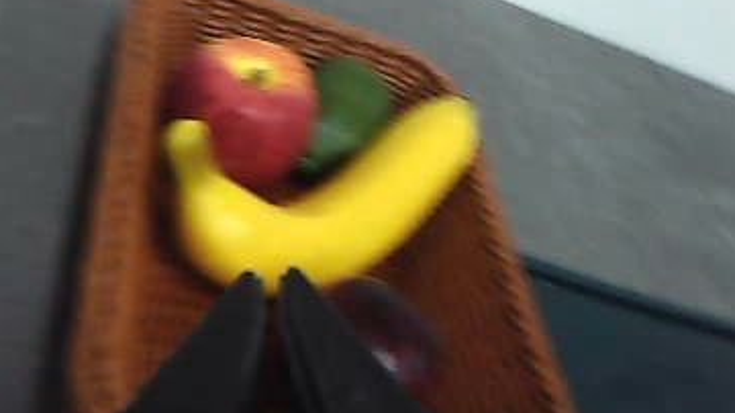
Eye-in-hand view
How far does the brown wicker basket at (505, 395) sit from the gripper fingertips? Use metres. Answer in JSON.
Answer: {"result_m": 0.284}
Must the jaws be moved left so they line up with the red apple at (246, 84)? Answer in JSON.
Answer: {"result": true}
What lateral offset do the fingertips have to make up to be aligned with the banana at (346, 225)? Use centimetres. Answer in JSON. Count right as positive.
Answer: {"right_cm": 3.0}
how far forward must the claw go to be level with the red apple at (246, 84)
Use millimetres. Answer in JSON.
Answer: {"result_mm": 271}
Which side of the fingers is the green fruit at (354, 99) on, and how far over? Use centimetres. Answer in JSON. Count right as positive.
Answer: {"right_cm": 3.9}
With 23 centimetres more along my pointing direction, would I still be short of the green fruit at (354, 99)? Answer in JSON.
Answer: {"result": true}
